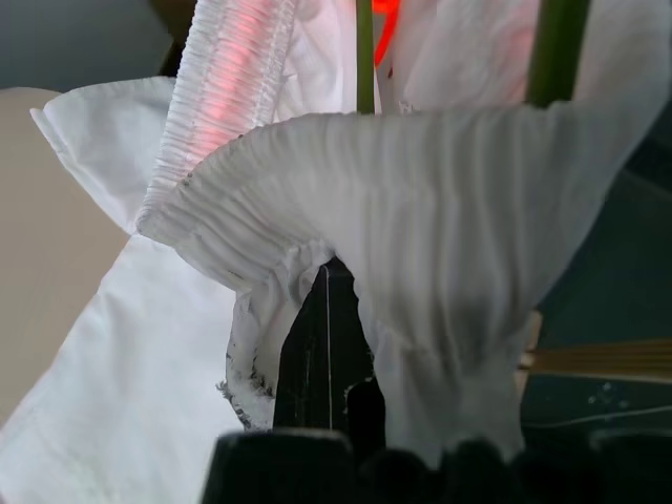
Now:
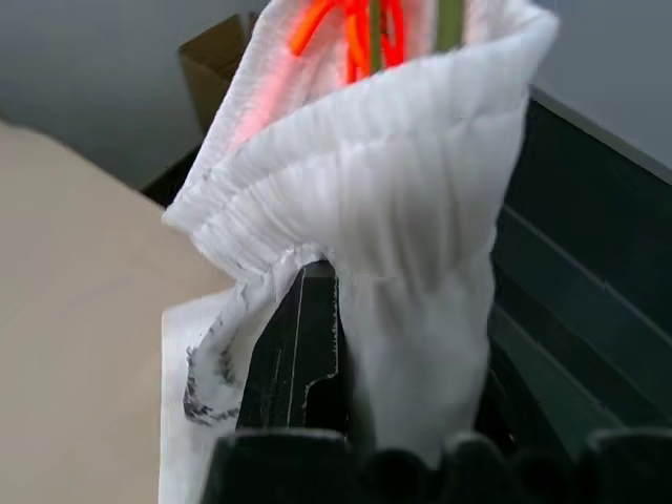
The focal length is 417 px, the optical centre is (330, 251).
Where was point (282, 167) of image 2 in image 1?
moved
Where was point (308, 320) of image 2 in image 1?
on the gripper
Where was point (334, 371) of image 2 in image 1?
on the gripper
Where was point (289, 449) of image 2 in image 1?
on the gripper
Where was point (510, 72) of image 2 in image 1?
moved
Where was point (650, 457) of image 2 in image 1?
on the gripper
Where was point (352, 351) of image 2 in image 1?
moved
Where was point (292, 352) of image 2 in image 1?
on the gripper
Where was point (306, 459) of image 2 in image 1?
on the gripper
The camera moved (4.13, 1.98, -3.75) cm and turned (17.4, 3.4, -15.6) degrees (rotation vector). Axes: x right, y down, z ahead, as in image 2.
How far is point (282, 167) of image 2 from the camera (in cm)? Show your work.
Same point in image 1: it moved, so can't triangulate
Depth ≈ 7.8 cm
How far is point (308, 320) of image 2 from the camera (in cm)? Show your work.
Same point in image 1: it moves with the camera, so can't triangulate
Depth ≈ 7.0 cm
